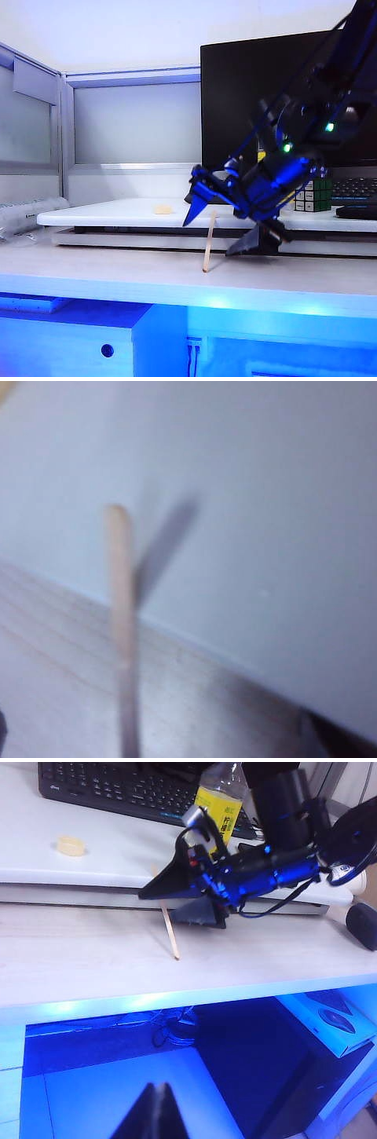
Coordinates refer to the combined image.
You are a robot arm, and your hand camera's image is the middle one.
in-plane offset from the gripper's centerline to the stick near [119, 607] (centimeters; use signs: + is right and up): (-0.5, +3.2)
